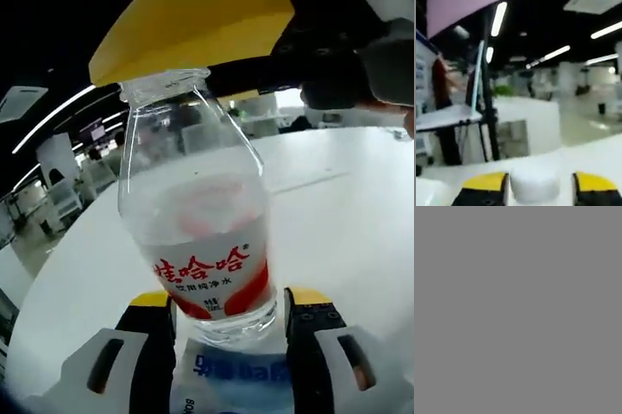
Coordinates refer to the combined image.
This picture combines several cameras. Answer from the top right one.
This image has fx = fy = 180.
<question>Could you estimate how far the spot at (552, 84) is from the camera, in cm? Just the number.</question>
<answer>528.9</answer>
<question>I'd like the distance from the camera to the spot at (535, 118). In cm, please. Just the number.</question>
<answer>199.5</answer>
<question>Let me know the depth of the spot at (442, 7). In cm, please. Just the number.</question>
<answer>67.0</answer>
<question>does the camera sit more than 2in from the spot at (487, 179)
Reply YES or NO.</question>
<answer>YES</answer>
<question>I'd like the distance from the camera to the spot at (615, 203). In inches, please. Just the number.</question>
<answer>2.5</answer>
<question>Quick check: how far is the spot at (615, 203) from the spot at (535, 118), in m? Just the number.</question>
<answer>1.942</answer>
